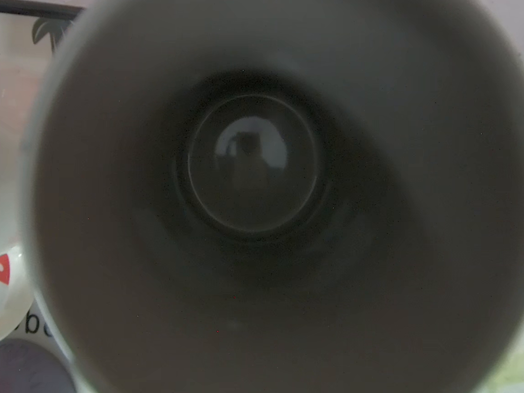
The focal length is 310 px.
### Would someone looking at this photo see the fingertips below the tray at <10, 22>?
yes

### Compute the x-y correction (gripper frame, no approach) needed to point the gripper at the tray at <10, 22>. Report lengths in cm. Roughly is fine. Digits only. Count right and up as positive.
[-11, 8]

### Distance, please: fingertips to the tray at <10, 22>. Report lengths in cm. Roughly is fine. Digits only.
17

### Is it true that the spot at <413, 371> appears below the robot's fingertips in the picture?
yes

